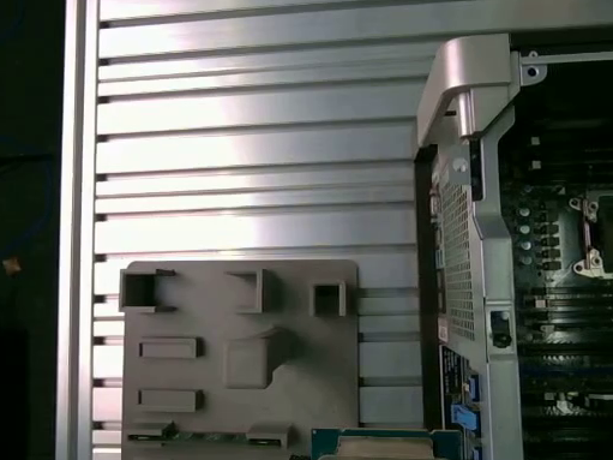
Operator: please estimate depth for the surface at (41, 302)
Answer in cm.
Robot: 138.3 cm, roughly.
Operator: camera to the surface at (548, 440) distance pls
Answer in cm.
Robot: Estimated at 35.9 cm.
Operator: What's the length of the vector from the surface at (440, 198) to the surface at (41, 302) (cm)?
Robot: Looks like 135.9 cm.
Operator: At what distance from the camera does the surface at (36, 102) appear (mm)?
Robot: 1467 mm or so.
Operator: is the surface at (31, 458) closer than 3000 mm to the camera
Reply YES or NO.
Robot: YES
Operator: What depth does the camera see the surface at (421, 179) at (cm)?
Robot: Roughly 41.4 cm from the viewpoint.
